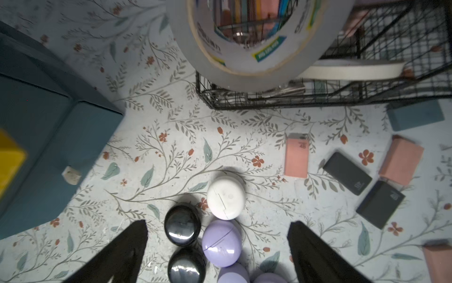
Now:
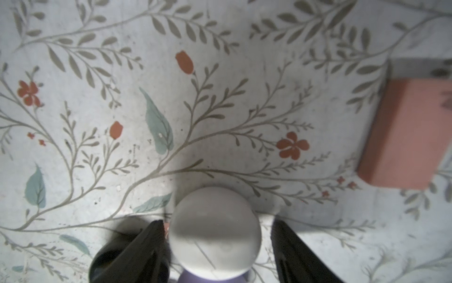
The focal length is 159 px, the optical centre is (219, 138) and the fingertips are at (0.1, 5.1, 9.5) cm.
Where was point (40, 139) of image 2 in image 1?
[159, 154]
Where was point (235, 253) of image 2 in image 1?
[234, 200]
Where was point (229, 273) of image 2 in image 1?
[231, 212]
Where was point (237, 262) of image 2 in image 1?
[235, 205]
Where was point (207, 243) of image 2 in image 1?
[223, 194]
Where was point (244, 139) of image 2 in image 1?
[239, 157]
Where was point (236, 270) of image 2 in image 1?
[234, 210]
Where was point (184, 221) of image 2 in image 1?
[214, 187]
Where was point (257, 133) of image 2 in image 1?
[244, 155]
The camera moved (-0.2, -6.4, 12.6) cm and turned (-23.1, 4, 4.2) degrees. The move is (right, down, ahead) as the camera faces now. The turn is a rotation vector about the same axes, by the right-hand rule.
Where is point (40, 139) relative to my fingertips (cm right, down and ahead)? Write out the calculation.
Same point in image 1: (159, 154)
Lens distortion: small
Corrected for the turn = (159, 154) rotated by (23.1, -4, -4.2) degrees = (142, 93)
Shift in x = 142 - 40 = 102 px
Pixels from centre = 142 - 219 = -77 px
Depth = (focal length * move right - pixels from centre * move ahead) / shift = (159 * (-0.2) - (-77) * 12.6) / 102 = (-31.8 - (-970.2)) / 102 = 938.4 / 102 = 9.2 cm
Right of the camera = (x - centre x) * depth / focal length = (40 - 219) * 9.2 / 159 = -10.4 cm
Down from the camera = (y - centre y) * depth / focal length = (139 - 138) * 9.2 / 159 = 0.1 cm
Offset = (right, down, depth) - fingertips = (-10.4, 0.1, 9.2) - (0.1, 5.1, 9.5) = (-10.5, -5.0, -0.3) cm
Between the fingers? no
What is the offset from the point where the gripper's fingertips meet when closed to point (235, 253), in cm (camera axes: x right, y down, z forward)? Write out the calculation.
Same point in image 1: (234, 200)
Lens distortion: small
Corrected for the turn = (234, 200) rotated by (23.1, -4, -4.2) degrees = (224, 132)
Shift in y = 132 - 253 = -121 px
Pixels from centre = 132 - 138 = -6 px
Depth = (focal length * move down - pixels from centre * move ahead) / shift = (159 * (-6.4) - (-6) * 12.6) / (-121) = (-1017.6 - (-75.6)) / (-121) = -942 / (-121) = 7.8 cm
Right of the camera ~ 0.8 cm
Down from the camera ~ 5.3 cm
Offset = (right, down, depth) - fingertips = (0.8, 5.3, 7.8) - (0.1, 5.1, 9.5) = (0.7, 0.2, -1.7) cm
Between the fingers? yes
